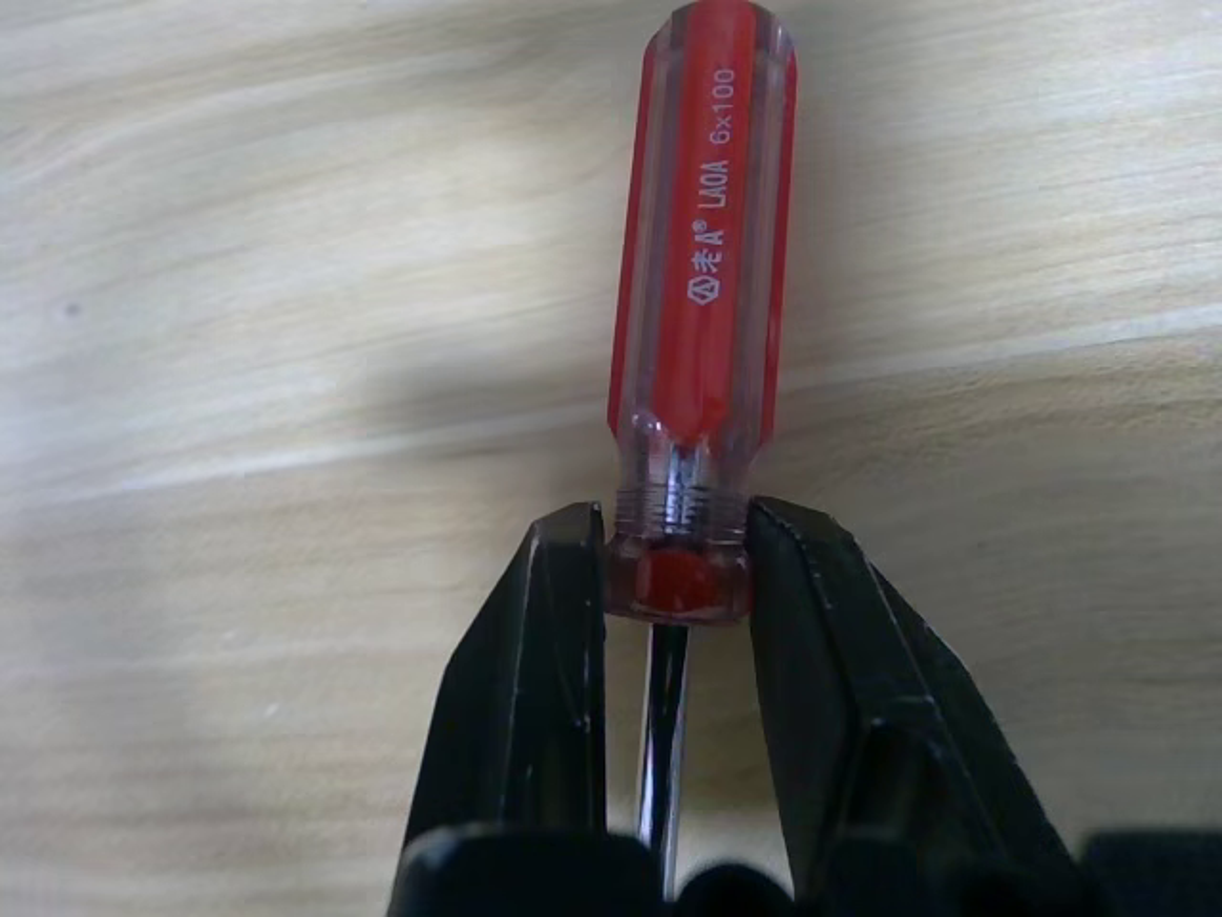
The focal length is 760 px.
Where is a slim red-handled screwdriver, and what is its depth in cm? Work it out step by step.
Position in the image: (701, 276)
Opposite edges: (615, 436), (759, 449)
Size in the image = sqrt((759 - 615)^2 + (449 - 436)^2) = 145 px
Actual size: about 1.9 cm
Distance from the camera = focal length * actual size / size in the image = 760 * 1.9 / 145 = 10.0 cm
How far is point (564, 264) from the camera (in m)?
0.124
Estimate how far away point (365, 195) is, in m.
0.131
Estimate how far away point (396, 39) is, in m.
0.134
